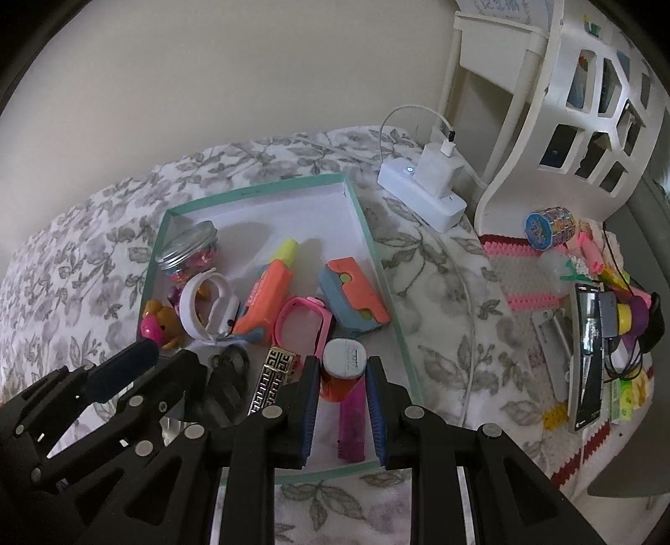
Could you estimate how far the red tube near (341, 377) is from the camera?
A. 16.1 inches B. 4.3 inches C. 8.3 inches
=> B
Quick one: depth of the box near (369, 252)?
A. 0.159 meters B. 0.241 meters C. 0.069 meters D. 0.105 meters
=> B
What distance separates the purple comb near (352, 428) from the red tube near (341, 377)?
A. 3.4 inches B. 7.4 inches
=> A
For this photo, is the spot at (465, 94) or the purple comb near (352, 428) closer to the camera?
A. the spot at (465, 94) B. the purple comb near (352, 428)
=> B
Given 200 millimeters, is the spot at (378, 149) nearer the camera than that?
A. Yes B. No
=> B
